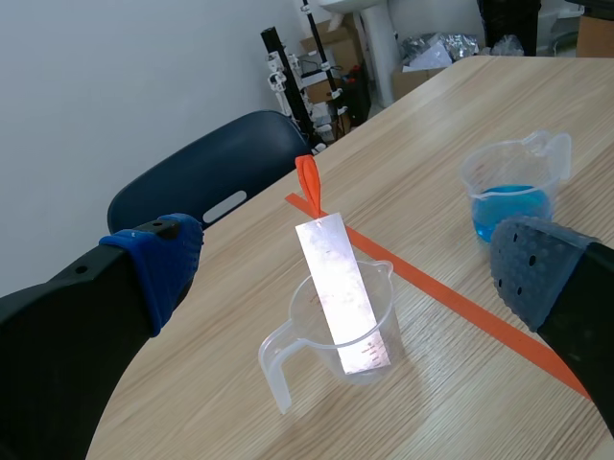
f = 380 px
[INFO] metal strip (x, y): (342, 297)
[INFO] deeper of pixel (228, 211) and pixel (494, 15): Pixel (494, 15)
